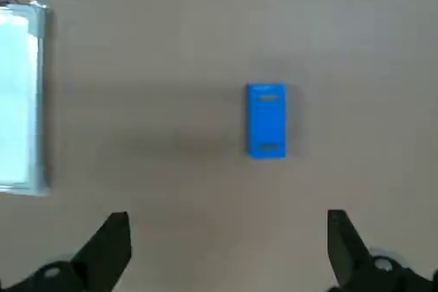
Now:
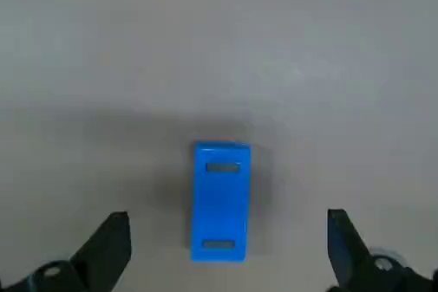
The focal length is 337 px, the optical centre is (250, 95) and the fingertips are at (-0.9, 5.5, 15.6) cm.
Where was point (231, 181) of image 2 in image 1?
[274, 107]
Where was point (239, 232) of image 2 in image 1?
[281, 139]
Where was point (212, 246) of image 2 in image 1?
[264, 148]
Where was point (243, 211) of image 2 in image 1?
[283, 126]
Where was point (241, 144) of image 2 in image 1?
[279, 83]
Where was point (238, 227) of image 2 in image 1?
[281, 136]
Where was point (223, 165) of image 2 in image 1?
[268, 98]
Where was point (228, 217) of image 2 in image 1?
[274, 131]
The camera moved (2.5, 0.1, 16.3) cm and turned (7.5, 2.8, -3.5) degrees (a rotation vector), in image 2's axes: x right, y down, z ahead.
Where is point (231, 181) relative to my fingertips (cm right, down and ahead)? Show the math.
In image 1: (274, 107)
Lens distortion: small
Without the rotation = (274, 107) rotated by (-7.5, -2.8, 3.5) degrees = (256, 152)
Shift in y = 152 - 181 = -29 px
Pixels from centre = 152 - 95 = 57 px
Depth = (focal length * move down - pixels from centre * move ahead) / shift = (337 * 0.1 - 57 * 16.3) / (-29) = (33.7 - 929.1) / (-29) = -895.4 / (-29) = 30.9 cm
Right of the camera = (x - centre x) * depth / focal length = (231 - 250) * 30.9 / 337 = -1.7 cm
Down from the camera = (y - centre y) * depth / focal length = (181 - 95) * 30.9 / 337 = 7.9 cm
Offset = (right, down, depth) - fingertips = (-1.7, 7.9, 30.9) - (-0.9, 5.5, 15.6) = (-0.8, 2.4, 15.3) cm
If I closed now, would that point be between the fingertips? no
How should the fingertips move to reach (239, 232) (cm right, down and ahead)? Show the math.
In image 1: (281, 139)
Lens distortion: small
Without the rotation = (281, 139) rotated by (-7.5, -2.8, 3.5) degrees = (261, 186)
Shift in y = 186 - 232 = -46 px
Pixels from centre = 186 - 95 = 91 px
Depth = (focal length * move down - pixels from centre * move ahead) / shift = (337 * 0.1 - 91 * 16.3) / (-46) = (33.7 - 1483.3) / (-46) = -1449.6 / (-46) = 31.5 cm
Right of the camera: about -1.0 cm
Down from the camera: about 13.0 cm
Offset = (right, down, depth) - fingertips = (-1.0, 13.0, 31.5) - (-0.9, 5.5, 15.6) = (-0.1, 7.5, 15.9) cm
If I closed now, would that point be between the fingertips? no
